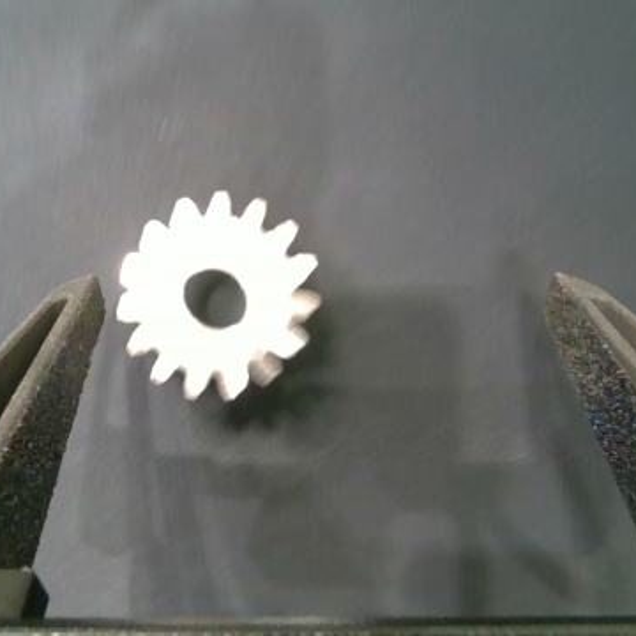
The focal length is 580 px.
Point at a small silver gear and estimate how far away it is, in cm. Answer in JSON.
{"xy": [218, 241], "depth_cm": 12.2}
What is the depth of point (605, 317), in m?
0.11
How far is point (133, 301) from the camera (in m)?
0.12
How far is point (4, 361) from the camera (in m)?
0.10
